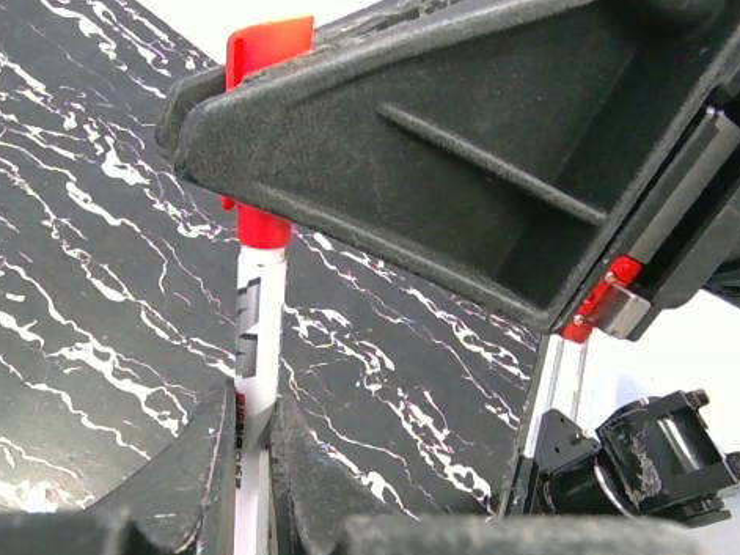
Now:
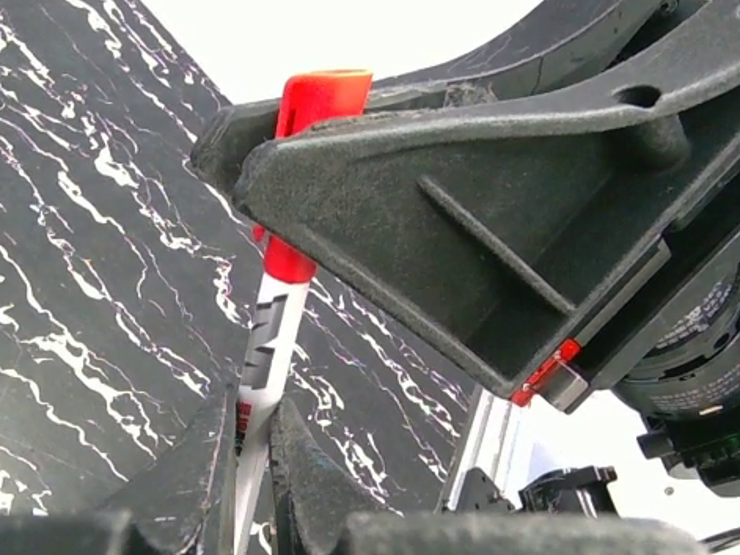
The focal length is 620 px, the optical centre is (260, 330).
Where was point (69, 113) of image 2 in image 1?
[71, 124]
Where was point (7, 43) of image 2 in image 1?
[1, 68]
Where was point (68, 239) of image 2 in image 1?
[83, 248]
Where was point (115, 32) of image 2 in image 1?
[108, 33]
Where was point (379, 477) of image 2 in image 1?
[442, 434]
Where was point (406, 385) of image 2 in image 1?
[462, 335]
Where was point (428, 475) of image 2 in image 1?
[497, 425]
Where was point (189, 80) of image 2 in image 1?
[190, 66]
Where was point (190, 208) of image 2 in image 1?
[206, 193]
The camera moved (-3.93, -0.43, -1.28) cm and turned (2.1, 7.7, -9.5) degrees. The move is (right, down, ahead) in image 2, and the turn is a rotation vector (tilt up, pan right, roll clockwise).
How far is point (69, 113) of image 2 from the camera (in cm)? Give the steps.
Same point in image 1: (71, 124)
Lens distortion: small
Without the rotation = (71, 124) rotated by (-2.1, -7.7, 9.5) degrees = (16, 103)
Shift in x = 16 - 69 = -53 px
Pixels from centre = 16 - 260 = -244 px
Depth = (focal length * move right - pixels from centre * move ahead) / shift = (620 * (-3.93) - (-244) * (-1.28)) / (-53) = (-2436.6 - 312.32) / (-53) = -2748.92 / (-53) = 51.9 cm
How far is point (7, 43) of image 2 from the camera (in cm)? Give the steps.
Same point in image 1: (1, 68)
Lens distortion: small
Without the rotation = (1, 68) rotated by (-2.1, -7.7, 9.5) degrees = (-49, 31)
Shift in x = -49 - 7 = -56 px
Pixels from centre = -49 - 260 = -309 px
Depth = (focal length * move right - pixels from centre * move ahead) / shift = (620 * (-3.93) - (-309) * (-1.28)) / (-56) = (-2436.6 - 395.52) / (-56) = -2832.12 / (-56) = 50.6 cm
